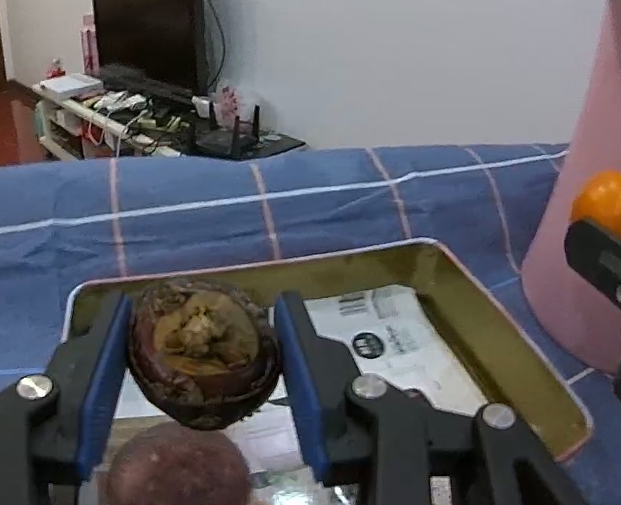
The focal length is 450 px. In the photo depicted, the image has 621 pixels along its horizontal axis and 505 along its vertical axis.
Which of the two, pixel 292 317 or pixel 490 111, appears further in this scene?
pixel 490 111

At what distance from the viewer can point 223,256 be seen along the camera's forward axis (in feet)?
0.820

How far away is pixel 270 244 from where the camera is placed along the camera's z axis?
25.9cm

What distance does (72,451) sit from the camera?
6.2cm

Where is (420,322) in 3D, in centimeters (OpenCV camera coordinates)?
(6.7, 4.2, 25.8)

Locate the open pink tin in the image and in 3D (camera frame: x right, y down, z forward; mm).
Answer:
(535,349), at (103, 45, 179)

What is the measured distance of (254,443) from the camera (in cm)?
18.4

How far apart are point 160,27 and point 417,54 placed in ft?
3.098

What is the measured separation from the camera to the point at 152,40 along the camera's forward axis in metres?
1.436

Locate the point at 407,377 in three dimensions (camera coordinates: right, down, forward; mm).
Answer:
(53, 65, 224)

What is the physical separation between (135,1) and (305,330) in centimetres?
173.7

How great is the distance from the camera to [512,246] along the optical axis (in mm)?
316

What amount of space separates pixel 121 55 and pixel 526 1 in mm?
1552

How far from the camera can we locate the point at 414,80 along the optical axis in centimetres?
106.7

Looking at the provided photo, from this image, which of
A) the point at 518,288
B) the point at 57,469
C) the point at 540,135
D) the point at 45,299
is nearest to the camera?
the point at 57,469

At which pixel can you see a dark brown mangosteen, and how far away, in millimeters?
(204, 359), 96 millimeters

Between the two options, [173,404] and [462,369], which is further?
[462,369]

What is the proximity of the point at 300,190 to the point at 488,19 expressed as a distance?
885 millimetres

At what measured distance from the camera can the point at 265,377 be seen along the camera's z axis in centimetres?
10.2
